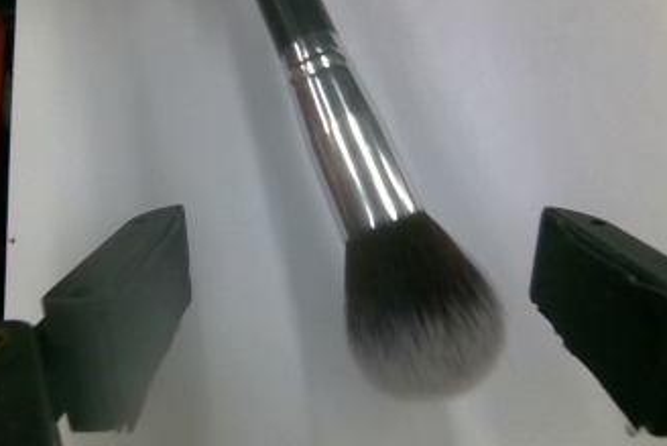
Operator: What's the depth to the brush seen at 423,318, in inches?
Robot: 3.6 in.
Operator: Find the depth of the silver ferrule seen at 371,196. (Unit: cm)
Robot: 9.8 cm.
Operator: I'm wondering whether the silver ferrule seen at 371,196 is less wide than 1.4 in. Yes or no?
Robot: Yes.
